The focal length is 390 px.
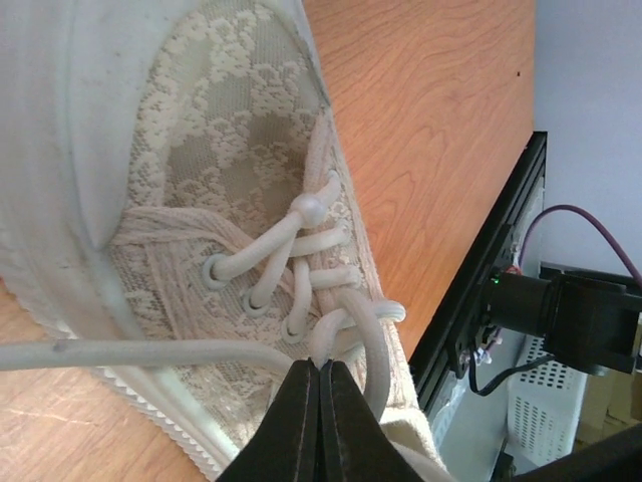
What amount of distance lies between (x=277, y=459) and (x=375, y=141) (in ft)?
0.660

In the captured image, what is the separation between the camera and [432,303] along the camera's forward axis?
1.130ft

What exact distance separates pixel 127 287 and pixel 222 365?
31 millimetres

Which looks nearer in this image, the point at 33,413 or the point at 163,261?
the point at 163,261

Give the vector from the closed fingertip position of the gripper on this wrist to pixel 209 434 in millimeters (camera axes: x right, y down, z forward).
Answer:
(-30, 18, 12)

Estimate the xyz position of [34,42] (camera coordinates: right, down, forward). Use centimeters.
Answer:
(-4.6, -3.3, 6.4)

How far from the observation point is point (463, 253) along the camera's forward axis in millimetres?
391

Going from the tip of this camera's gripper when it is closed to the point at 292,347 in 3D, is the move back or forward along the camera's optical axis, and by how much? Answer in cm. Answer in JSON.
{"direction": "forward", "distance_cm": 1.9}

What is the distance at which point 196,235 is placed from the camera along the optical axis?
0.293 ft

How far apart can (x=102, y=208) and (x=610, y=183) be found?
2.404 ft

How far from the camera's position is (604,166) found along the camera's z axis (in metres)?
0.593

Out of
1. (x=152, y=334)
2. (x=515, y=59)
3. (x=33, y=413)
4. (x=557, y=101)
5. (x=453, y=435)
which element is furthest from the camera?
(x=557, y=101)

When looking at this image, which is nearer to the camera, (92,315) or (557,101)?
(92,315)

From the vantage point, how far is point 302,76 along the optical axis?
107 mm

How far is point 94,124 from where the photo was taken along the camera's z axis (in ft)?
0.226

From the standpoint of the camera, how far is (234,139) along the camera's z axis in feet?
0.360

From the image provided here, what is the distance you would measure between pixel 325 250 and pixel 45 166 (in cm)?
7.3

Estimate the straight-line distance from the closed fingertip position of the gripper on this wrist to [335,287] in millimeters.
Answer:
32

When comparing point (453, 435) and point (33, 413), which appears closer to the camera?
point (33, 413)

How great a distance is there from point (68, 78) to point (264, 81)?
4.8 cm

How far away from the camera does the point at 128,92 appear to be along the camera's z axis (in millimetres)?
70

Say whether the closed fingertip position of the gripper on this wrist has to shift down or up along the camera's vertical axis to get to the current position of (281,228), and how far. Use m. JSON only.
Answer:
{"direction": "up", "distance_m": 0.038}

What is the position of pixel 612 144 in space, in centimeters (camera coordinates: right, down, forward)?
(43.2, -14.5, 56.8)

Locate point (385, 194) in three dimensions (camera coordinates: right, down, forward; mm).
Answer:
(44, -31, 250)

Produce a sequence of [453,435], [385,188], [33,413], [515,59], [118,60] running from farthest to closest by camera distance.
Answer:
[453,435] > [515,59] > [385,188] > [33,413] > [118,60]

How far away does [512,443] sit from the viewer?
0.748m

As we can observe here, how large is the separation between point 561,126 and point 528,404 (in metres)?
0.456
